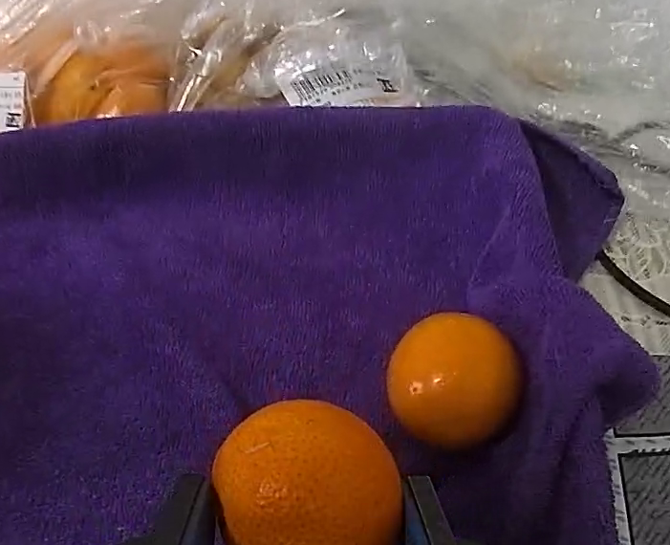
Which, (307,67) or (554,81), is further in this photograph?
(554,81)

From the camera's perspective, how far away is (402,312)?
0.18m

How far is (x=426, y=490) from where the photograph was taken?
0.10 metres

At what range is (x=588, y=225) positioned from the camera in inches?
8.05

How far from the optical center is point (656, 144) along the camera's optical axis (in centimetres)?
23.9

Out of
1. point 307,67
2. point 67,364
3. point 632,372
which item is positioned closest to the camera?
point 632,372

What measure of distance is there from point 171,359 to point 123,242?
61 millimetres

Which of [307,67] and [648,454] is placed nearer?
[648,454]

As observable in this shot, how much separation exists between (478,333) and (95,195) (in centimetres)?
15.5

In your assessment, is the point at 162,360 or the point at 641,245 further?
the point at 641,245

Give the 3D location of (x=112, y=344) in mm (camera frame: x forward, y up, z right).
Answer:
(172, -21, -69)

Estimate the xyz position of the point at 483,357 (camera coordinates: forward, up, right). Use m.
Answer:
(0.135, -0.019, 0.035)

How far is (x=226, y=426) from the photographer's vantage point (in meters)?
0.15

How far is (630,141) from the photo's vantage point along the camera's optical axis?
0.24m

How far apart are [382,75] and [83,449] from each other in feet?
0.57

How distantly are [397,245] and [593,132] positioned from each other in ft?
0.40

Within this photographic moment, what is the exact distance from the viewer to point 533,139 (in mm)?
200

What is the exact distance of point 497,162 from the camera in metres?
0.19

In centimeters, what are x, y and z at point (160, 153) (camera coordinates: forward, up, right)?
(20.9, 4.5, -6.4)

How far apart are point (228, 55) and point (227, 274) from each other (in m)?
0.10

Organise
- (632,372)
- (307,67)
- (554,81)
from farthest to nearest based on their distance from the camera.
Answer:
1. (554,81)
2. (307,67)
3. (632,372)

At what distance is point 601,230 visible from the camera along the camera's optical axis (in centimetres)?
20.6

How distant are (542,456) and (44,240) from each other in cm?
19.0
